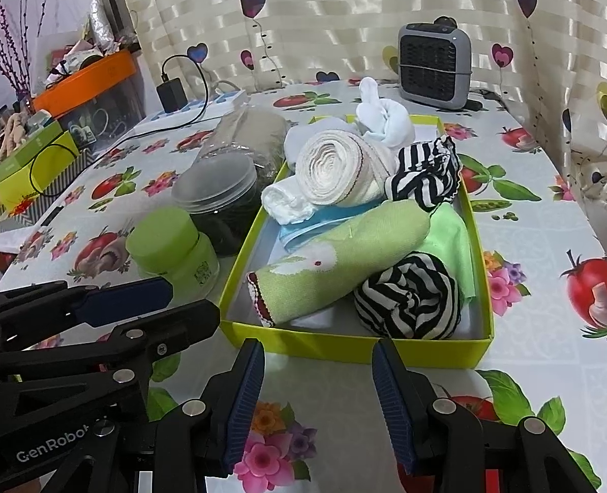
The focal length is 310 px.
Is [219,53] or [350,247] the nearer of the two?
[350,247]

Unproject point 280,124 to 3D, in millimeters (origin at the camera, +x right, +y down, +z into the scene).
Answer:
(-26, -134, 324)

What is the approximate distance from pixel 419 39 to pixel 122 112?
0.701 m

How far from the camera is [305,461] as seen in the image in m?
0.134

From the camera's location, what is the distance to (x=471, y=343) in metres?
0.129

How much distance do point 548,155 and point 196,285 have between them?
0.634m

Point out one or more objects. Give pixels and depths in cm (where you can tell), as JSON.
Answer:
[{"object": "green rabbit towel", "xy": [348, 258], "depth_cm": 16.2}, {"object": "grey heater", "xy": [434, 65], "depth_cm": 37.4}, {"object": "green-lidded jar", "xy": [175, 246], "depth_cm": 19.0}, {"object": "lime-green box", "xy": [358, 342], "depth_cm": 14.7}, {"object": "cream roll", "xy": [330, 164], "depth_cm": 18.3}, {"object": "clear jar", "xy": [216, 197]}]

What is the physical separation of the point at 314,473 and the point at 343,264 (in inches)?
4.39

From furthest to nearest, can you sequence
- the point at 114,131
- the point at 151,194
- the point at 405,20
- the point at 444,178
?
the point at 114,131 > the point at 405,20 > the point at 151,194 > the point at 444,178

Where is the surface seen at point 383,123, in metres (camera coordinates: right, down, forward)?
(0.079, -0.125, 0.291)

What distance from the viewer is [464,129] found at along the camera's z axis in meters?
0.361

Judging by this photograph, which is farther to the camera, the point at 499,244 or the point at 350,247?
the point at 499,244

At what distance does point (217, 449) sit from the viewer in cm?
6.3

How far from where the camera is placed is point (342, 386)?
16.1 cm

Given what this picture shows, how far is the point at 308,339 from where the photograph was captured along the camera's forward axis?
15.6 centimetres

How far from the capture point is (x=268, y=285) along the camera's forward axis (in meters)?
0.156

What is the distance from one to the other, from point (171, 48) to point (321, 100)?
392mm

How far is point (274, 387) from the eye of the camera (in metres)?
0.168
